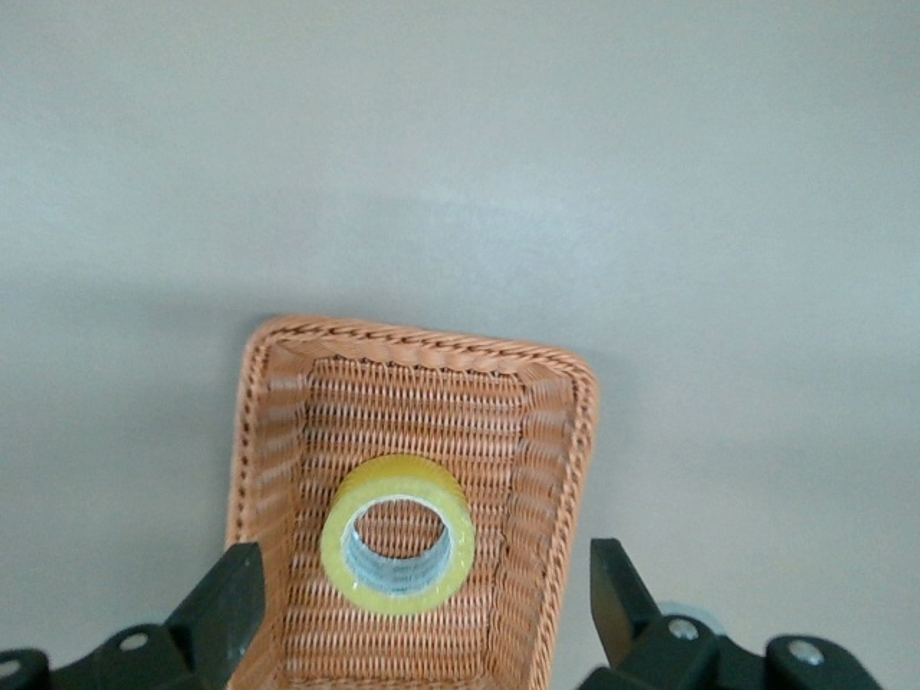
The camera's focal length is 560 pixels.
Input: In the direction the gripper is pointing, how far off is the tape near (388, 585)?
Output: approx. 24.0 cm
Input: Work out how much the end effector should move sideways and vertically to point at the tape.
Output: 4.3 cm to the left, then 15.0 cm down
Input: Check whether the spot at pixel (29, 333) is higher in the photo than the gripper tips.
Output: yes
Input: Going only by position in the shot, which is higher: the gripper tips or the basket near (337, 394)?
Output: the basket near (337, 394)
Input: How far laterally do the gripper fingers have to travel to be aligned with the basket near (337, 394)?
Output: 8.4 cm to the left
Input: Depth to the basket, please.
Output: approx. 43.0 cm
